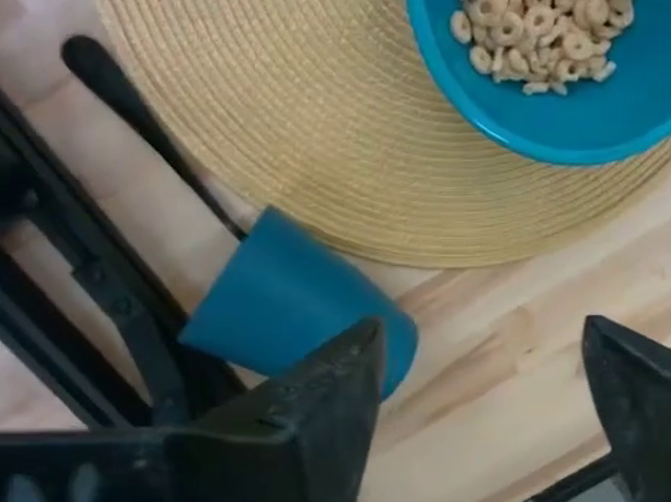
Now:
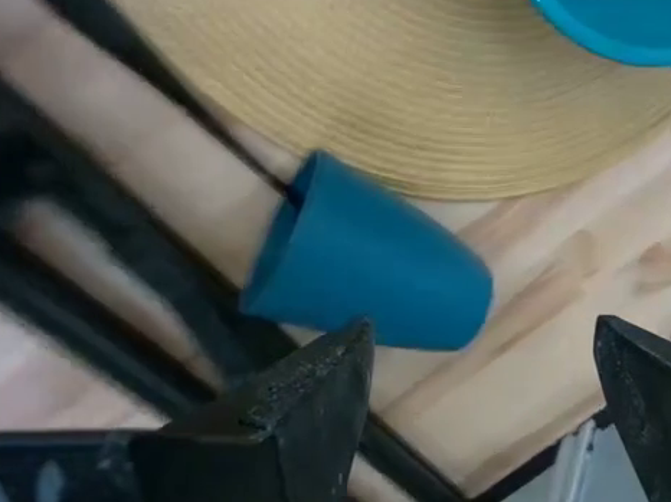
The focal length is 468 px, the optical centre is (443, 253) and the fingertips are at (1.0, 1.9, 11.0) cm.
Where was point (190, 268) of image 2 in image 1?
[147, 297]
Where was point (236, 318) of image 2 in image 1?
[177, 347]
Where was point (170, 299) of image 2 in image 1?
[116, 322]
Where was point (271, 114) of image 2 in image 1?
[240, 171]
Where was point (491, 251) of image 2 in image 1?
[430, 317]
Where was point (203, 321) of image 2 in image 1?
[143, 345]
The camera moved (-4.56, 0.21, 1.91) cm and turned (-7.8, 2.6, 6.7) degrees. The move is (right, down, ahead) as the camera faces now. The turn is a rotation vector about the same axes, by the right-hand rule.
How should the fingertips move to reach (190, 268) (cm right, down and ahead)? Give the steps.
Same point in image 1: (147, 297)
Lens distortion: small
Corrected for the turn = (147, 297) rotated by (7.8, -2.6, -6.7) degrees = (123, 270)
Disparity in x = 123 − 190 = -67 px
Pixels from centre = 123 − 443 = -320 px
Depth = (focal length × move right − pixels from centre × move ahead) / disparity = (468 × (-4.56) − (-320) × 1.91) / (-67) = (-2134.08 − (-611.2)) / (-67) = -1522.88 / (-67) = 22.7 cm
Right of the camera = (x − centre x) × depth / focal length = (190 − 443) × 22.7 / 468 = -12.3 cm
Down from the camera = (y − centre y) × depth / focal length = (268 − 253) × 22.7 / 468 = 0.7 cm
Offset = (right, down, depth) − fingertips = (-12.3, 0.7, 22.7) − (1.0, 1.9, 11.0) = (-13.3, -1.2, 11.7) cm
If I closed now, would that point be between the fingertips? no
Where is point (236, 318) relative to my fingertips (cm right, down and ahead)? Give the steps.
Same point in image 1: (177, 347)
Lens distortion: small
Corrected for the turn = (177, 347) rotated by (7.8, -2.6, -6.7) degrees = (164, 315)
Disparity in x = 164 − 236 = -72 px
Pixels from centre = 164 − 443 = -279 px
Depth = (focal length × move right − pixels from centre × move ahead) / disparity = (468 × (-4.56) − (-279) × 1.91) / (-72) = (-2134.08 − (-532.89)) / (-72) = -1601.19 / (-72) = 22.2 cm
Right of the camera = (x − centre x) × depth / focal length = (236 − 443) × 22.2 / 468 = -9.8 cm
Down from the camera = (y − centre y) × depth / focal length = (318 − 253) × 22.2 / 468 = 3.1 cm
Offset = (right, down, depth) − fingertips = (-9.8, 3.1, 22.2) − (1.0, 1.9, 11.0) = (-10.8, 1.2, 11.2) cm
If I closed now, would that point be between the fingertips? no
